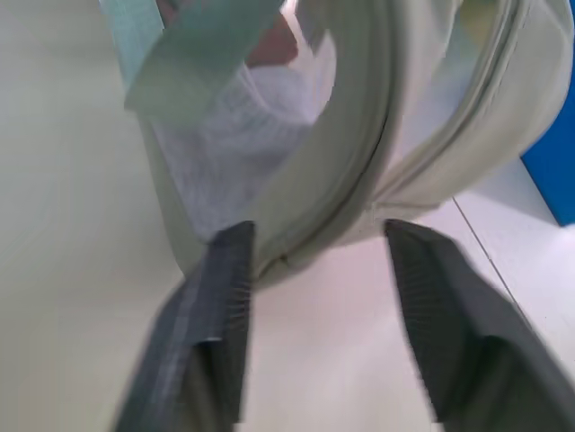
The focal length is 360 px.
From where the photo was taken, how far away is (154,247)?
7.04 inches

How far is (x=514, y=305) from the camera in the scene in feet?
0.216

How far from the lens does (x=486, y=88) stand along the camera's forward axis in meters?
0.106

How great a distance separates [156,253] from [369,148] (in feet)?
0.417

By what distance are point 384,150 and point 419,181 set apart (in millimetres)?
25

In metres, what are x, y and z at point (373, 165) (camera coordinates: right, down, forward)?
(0.024, -0.013, 0.094)

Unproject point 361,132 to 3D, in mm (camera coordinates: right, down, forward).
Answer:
(20, -21, 91)

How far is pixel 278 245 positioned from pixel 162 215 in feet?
0.325

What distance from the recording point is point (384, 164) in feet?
0.310

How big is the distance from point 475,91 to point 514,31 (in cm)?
1.7

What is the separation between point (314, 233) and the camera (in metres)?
0.107

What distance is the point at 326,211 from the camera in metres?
0.101

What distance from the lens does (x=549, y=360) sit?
0.061 m

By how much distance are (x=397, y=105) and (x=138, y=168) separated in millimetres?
150

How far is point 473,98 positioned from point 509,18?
2.2cm

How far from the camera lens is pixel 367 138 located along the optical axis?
91 mm

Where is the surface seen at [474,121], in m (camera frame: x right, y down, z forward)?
(0.059, -0.029, 0.107)

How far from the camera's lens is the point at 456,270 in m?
0.071
